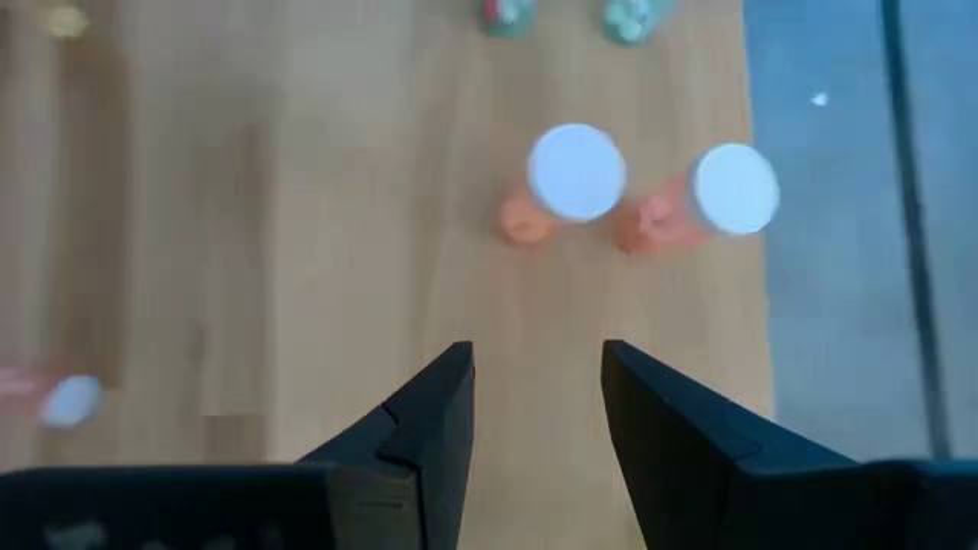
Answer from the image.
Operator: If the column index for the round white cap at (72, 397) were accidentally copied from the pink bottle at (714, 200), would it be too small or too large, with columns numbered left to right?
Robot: too large
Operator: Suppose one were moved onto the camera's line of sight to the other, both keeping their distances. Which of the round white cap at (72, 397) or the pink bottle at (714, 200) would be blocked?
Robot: the round white cap
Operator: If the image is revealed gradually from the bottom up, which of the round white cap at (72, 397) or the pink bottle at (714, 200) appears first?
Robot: the round white cap
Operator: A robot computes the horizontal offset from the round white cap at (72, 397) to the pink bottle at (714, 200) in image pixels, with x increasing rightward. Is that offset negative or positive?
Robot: positive
